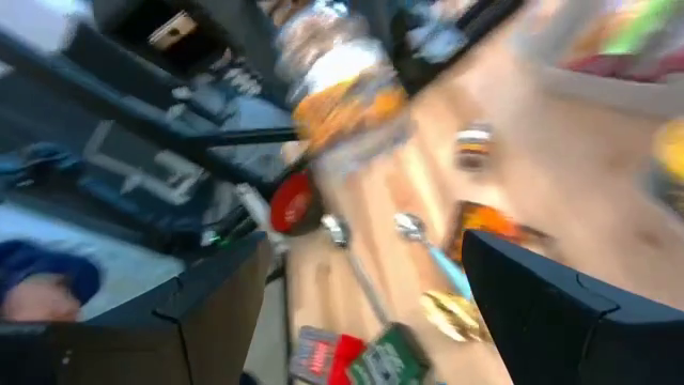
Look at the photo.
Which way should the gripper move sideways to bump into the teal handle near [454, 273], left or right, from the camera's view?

Right.

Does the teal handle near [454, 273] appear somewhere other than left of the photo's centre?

Yes.

